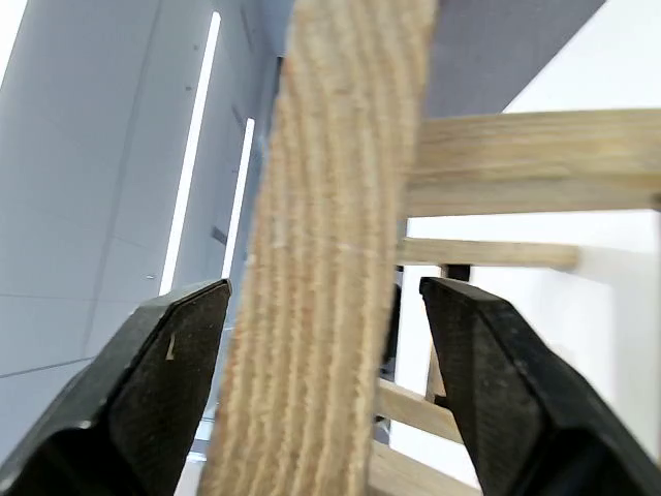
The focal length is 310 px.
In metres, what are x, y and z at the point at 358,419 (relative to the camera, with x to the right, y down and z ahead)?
(0.007, 0.034, 0.070)

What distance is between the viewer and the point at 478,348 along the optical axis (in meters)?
0.068

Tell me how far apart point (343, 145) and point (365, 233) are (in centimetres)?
2.2

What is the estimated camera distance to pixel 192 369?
3.05 inches

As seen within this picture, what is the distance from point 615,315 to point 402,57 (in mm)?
270

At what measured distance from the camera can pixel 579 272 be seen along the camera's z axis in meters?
0.274

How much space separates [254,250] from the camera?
79 millimetres

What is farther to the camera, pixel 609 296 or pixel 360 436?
pixel 609 296

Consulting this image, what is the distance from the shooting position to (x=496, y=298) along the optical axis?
0.074 m

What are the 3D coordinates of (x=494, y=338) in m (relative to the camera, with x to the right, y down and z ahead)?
(0.033, 0.014, 0.062)

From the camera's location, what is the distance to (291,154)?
80mm

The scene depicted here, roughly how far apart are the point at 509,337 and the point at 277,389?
51mm

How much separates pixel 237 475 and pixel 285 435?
1.4 centimetres

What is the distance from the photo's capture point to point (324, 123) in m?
0.077

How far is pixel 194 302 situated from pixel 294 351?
1.13 inches

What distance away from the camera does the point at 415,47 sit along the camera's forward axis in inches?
2.90

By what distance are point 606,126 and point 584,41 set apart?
1.045 feet

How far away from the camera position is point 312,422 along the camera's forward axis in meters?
0.072

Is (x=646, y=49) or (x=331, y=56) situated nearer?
(x=331, y=56)

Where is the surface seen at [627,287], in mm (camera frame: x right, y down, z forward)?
(221, 14, 229)
